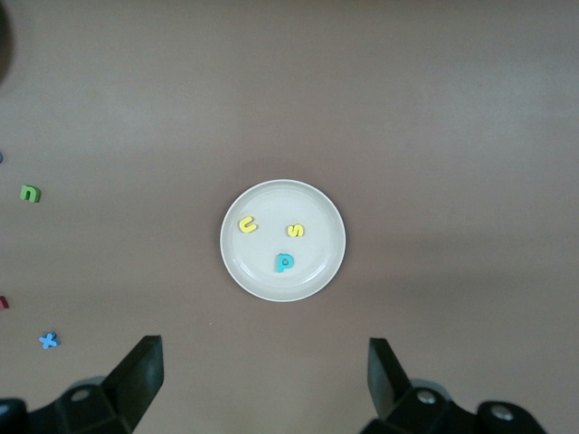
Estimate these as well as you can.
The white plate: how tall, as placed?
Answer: It's 0.6 inches tall.
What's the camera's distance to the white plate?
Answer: The white plate sits about 22.5 inches away.
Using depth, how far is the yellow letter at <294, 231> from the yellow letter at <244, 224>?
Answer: Looks like 3.2 inches.
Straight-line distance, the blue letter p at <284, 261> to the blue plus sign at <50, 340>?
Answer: Roughly 16.7 inches in a straight line.
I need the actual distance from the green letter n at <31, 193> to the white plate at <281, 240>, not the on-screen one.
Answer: Best guess: 16.1 inches.
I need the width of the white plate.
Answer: I'd put it at 7.8 inches.
